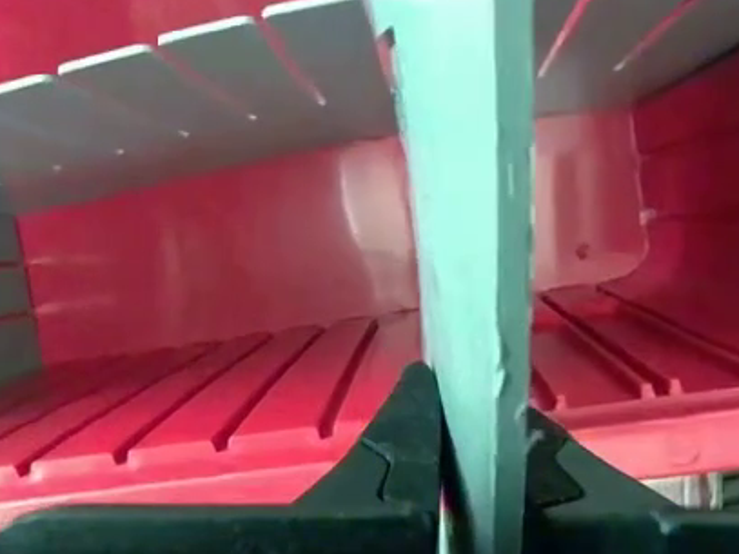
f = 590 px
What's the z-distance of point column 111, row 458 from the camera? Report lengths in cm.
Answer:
17.6 cm
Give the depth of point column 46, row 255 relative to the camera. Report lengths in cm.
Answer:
31.2 cm
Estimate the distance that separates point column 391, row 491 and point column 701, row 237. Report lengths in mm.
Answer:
208 mm
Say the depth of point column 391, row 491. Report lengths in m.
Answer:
0.060 m
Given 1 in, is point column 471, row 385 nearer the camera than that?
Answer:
Nope
